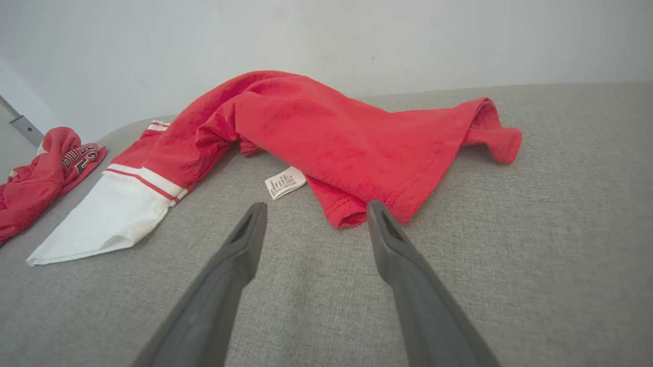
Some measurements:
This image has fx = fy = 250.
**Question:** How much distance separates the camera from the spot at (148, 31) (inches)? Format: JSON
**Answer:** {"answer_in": 20.5}

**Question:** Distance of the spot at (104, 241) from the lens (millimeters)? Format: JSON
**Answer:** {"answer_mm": 209}

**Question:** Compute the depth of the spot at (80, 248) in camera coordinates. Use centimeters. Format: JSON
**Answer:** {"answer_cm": 21.2}

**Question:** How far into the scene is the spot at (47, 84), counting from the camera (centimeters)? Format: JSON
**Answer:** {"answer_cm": 72.6}

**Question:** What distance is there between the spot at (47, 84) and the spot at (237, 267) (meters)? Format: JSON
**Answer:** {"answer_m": 1.105}

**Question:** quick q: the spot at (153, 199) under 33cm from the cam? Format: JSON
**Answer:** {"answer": true}

